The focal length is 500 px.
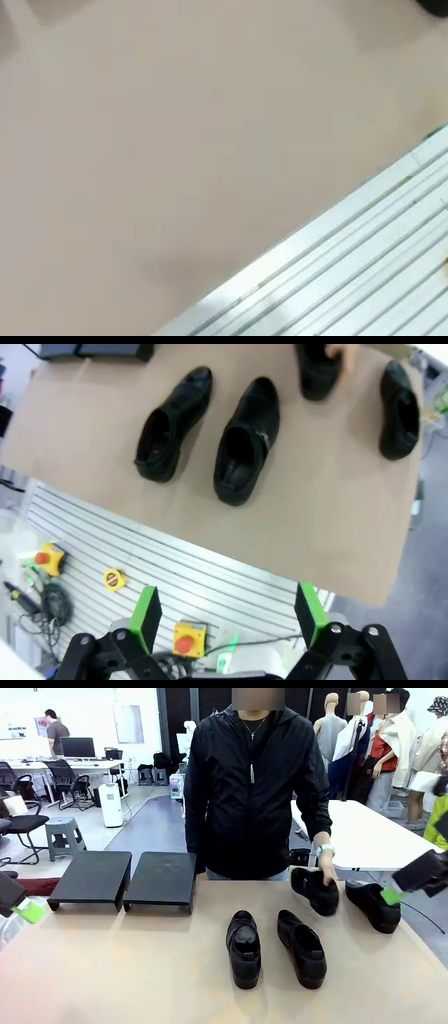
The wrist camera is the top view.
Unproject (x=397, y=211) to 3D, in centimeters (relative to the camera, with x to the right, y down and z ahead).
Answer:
(21.9, 5.3, 60.7)

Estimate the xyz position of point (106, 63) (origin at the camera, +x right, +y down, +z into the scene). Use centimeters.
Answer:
(-11.4, -10.1, 47.2)

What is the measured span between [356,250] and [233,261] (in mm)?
214

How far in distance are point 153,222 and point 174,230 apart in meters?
0.020

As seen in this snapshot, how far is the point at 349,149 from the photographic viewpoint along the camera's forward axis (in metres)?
0.473

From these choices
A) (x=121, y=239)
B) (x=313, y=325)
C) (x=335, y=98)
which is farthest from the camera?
(x=313, y=325)

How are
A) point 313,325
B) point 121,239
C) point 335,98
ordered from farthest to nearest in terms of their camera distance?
point 313,325, point 335,98, point 121,239

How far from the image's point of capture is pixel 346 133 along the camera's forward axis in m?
0.476

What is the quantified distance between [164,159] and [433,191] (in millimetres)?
362

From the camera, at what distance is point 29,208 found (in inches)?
17.54

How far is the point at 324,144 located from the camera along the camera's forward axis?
0.473 meters

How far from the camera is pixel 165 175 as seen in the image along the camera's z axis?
1.504 ft

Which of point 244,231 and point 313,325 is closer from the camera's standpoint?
point 244,231

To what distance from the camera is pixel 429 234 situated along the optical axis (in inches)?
23.80

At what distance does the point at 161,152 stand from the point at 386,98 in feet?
0.746

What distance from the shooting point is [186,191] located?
457mm

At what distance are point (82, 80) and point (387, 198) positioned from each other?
39.1cm

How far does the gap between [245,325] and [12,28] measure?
1.386 feet

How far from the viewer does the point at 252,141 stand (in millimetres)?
469

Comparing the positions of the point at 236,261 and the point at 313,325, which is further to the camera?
the point at 313,325

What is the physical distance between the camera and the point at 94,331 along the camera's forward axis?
0.431 metres

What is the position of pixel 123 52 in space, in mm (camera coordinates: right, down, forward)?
(-99, -112, 475)

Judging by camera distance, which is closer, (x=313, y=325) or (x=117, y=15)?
(x=117, y=15)
